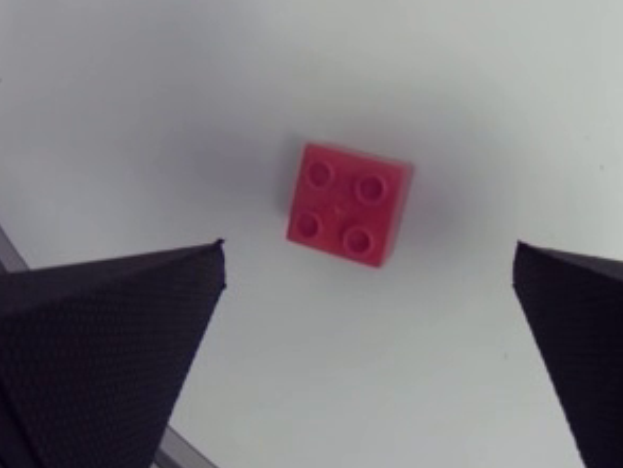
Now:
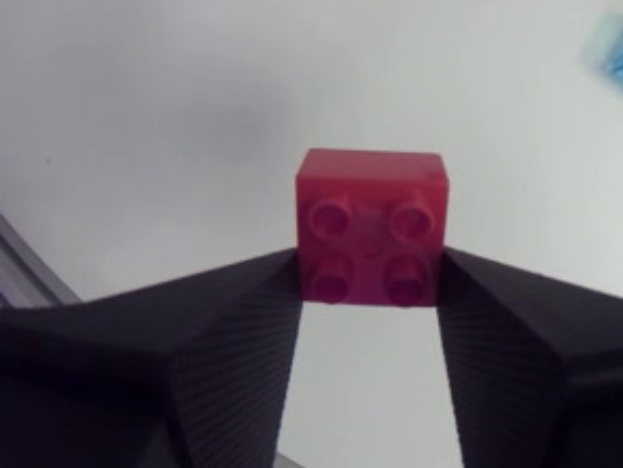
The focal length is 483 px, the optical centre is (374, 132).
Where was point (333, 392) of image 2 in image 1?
[296, 402]
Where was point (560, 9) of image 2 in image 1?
out of view
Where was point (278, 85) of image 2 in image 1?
out of view
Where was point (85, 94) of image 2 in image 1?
[48, 2]
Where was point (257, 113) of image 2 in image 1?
[229, 17]
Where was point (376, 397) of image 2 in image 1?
[351, 415]
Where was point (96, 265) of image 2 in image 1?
[37, 206]
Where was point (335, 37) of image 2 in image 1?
out of view
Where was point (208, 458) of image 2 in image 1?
on the gripper
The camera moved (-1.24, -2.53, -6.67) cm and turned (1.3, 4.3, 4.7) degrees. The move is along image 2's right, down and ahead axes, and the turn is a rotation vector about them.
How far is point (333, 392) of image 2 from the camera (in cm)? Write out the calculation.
Same point in image 1: (296, 402)
Lens distortion: too large to triangulate
Depth ~ 23.0 cm
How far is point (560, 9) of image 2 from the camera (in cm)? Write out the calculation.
Same point in image 1: out of view, so can't triangulate
Depth ~ 21.3 cm
